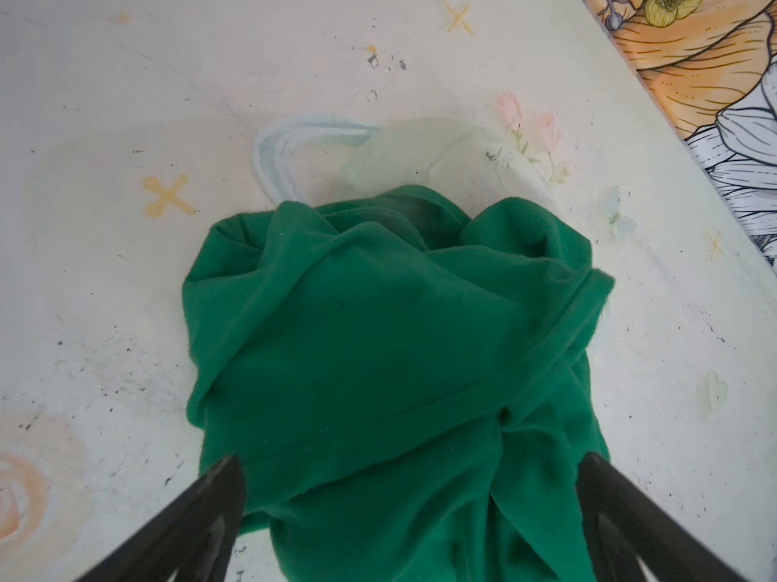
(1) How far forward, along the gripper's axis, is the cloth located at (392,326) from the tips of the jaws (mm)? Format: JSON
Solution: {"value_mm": 35}
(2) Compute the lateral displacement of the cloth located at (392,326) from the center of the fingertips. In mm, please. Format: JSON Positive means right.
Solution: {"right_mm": -6}
